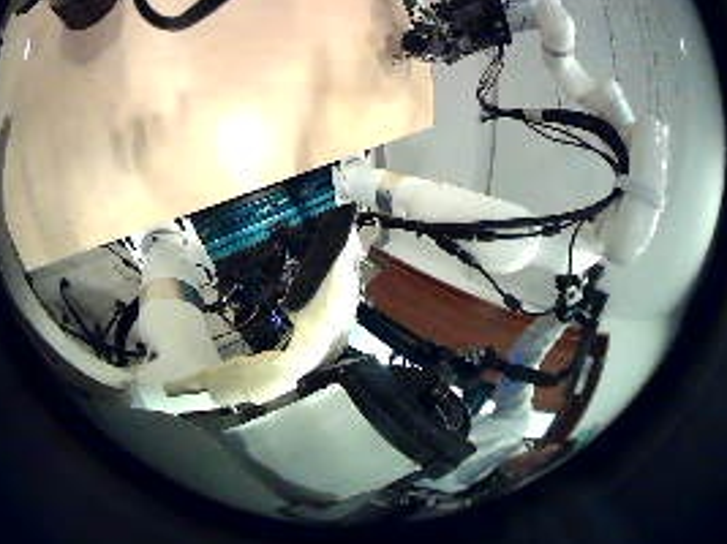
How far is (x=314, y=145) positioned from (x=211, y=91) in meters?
0.217

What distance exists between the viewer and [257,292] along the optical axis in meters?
0.532

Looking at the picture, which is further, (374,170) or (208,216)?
(374,170)

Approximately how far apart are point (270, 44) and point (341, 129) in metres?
0.226

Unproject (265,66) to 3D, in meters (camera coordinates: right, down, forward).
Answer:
(-0.163, -0.296, 0.186)

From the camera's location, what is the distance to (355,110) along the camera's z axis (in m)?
0.348

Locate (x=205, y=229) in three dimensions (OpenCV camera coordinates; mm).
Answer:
(-300, -45, 343)

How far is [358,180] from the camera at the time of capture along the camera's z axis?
1.501 feet

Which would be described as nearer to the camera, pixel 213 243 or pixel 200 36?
pixel 200 36

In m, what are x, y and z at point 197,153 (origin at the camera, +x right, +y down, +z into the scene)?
(-0.252, -0.140, 0.218)

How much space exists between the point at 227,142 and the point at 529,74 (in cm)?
117.9

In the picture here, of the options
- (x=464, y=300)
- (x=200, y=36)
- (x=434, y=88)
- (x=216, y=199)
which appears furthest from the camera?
(x=464, y=300)

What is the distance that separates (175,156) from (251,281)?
343 mm

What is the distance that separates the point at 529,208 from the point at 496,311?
2.507 ft

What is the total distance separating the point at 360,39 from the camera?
239 millimetres

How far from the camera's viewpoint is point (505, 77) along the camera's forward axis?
542mm

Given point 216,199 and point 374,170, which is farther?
point 374,170

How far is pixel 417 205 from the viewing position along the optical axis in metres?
0.370

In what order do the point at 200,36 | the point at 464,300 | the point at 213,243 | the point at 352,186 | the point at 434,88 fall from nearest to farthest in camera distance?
the point at 200,36
the point at 213,243
the point at 352,186
the point at 434,88
the point at 464,300

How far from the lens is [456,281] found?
1.591 meters

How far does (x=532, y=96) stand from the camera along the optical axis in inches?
21.22

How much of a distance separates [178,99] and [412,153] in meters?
1.331

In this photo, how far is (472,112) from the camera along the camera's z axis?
77.2 cm
